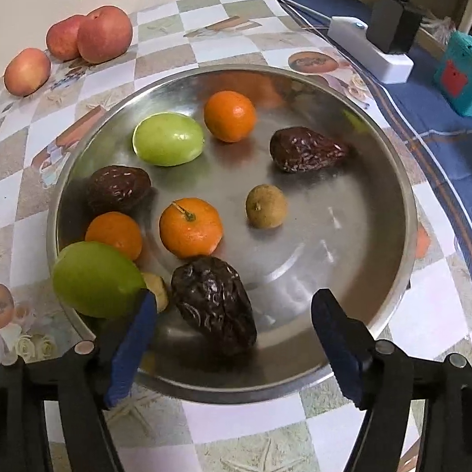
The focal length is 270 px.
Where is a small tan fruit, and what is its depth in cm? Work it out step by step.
Pixel: (265, 206)
Endpoints: (266, 183), (266, 229)
Apparent size = 229 - 183 = 46 px
Physical size: about 2.7 cm
Distance from the camera = focal length * physical size / apparent size = 270 * 2.7 / 46 = 15.8 cm
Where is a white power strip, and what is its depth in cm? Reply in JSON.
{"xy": [371, 46], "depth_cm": 22.3}
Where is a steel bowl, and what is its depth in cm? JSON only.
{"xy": [376, 166], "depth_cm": 16.1}
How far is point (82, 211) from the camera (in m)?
0.170
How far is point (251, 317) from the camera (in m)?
0.135
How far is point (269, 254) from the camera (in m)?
0.167
